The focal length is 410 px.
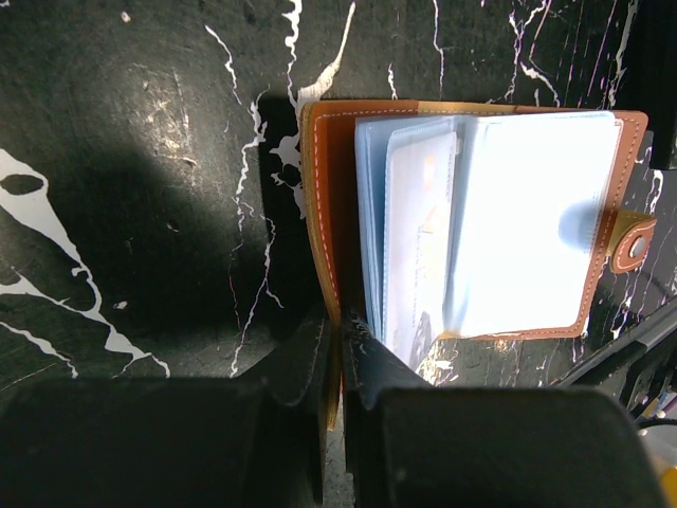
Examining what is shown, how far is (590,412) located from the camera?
0.108 feet

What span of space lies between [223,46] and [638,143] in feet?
0.534

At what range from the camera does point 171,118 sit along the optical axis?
103 millimetres

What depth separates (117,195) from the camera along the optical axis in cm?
10.2

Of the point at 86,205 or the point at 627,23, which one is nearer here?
the point at 86,205

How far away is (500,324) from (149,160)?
157 millimetres

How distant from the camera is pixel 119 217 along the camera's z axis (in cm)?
10.4

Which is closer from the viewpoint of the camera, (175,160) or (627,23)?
(175,160)

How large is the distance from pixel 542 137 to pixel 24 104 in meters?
0.160

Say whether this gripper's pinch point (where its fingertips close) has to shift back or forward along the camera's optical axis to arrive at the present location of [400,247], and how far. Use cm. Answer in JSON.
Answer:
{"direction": "back", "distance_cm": 2.3}

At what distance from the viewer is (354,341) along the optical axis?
0.341ft

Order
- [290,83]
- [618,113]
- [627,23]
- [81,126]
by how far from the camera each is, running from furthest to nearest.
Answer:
[627,23], [618,113], [290,83], [81,126]

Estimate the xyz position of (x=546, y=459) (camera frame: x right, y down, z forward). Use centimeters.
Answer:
(1.5, 1.5, 3.1)

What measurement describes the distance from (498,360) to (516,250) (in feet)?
0.309

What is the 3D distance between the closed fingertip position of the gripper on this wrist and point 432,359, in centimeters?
7.8

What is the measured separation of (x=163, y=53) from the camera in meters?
0.097

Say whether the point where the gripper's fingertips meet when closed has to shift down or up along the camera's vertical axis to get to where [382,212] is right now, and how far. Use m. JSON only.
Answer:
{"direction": "up", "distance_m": 0.032}

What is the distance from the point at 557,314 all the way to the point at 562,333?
0.014 metres

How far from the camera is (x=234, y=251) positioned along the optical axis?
0.125 m

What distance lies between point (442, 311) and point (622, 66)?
0.159 m

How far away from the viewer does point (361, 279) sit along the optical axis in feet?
0.433

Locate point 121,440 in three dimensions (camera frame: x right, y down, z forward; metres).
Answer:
(-0.017, 0.014, 0.031)

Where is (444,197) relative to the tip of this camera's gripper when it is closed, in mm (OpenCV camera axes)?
(41, -42, 3)

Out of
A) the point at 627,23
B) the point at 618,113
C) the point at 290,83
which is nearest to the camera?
the point at 290,83

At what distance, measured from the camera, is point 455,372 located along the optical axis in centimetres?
21.9

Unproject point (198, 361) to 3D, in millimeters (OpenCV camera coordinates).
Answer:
(-45, 33, 131)
